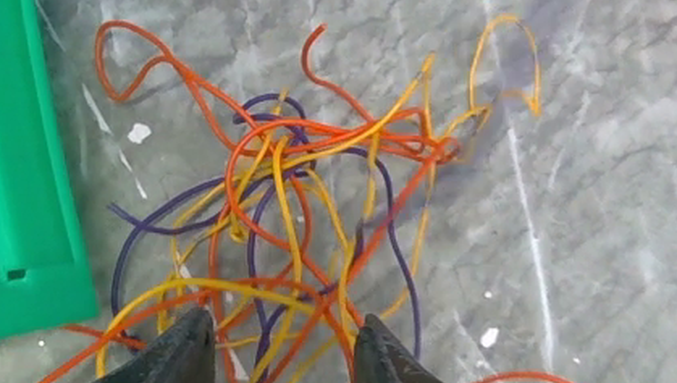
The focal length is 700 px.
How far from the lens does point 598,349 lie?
10.54 inches

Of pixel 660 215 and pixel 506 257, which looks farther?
pixel 660 215

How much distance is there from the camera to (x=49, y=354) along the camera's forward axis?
8.06 inches

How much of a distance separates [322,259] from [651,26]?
18.3 cm

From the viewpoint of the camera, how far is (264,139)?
0.782 feet

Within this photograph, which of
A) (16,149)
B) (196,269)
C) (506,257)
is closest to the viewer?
(16,149)

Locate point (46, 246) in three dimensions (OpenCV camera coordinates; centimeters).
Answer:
(-7.4, 1.4, 17.4)

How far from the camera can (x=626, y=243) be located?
282mm

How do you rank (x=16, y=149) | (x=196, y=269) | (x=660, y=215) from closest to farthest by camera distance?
(x=16, y=149) < (x=196, y=269) < (x=660, y=215)

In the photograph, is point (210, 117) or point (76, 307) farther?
point (210, 117)

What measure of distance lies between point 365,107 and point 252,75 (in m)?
0.042

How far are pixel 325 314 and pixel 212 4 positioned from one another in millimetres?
114

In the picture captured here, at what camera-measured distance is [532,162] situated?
0.275 meters

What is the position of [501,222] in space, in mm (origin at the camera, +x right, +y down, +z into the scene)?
(61, 12, 265)

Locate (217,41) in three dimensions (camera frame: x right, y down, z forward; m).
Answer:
(-0.042, -0.051, 0.243)

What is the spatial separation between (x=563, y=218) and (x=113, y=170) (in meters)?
0.168

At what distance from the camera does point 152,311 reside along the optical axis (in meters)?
0.214

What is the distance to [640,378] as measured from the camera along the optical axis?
0.271 metres

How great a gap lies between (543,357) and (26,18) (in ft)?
0.679

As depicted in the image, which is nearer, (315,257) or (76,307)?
(76,307)

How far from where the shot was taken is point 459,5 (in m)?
0.279

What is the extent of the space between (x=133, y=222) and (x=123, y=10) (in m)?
0.072

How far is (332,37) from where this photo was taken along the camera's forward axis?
0.845 ft
